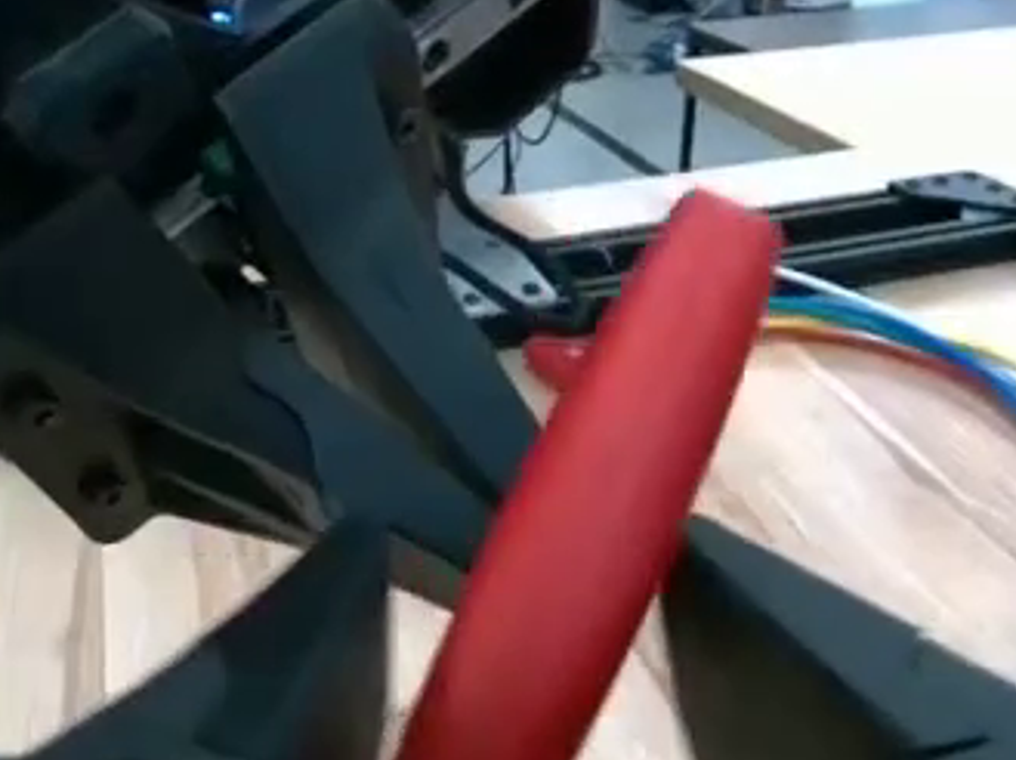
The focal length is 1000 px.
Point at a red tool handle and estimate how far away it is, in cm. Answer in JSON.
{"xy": [585, 539], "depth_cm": 8.0}
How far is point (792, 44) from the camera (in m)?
1.388
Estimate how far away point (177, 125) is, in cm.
13.1
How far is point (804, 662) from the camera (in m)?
0.071
